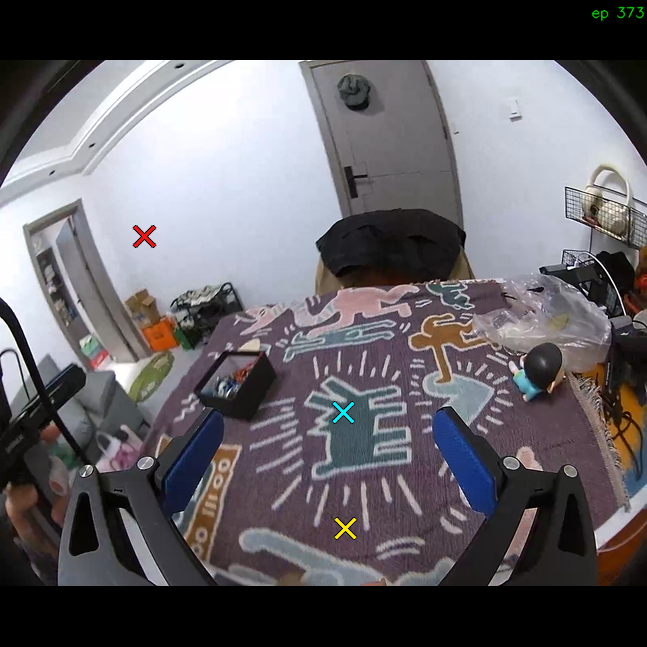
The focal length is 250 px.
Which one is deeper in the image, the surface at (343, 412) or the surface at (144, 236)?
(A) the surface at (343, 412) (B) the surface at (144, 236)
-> B
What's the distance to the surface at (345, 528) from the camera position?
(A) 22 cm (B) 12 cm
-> A
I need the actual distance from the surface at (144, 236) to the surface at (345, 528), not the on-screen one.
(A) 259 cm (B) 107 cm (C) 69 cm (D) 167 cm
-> A
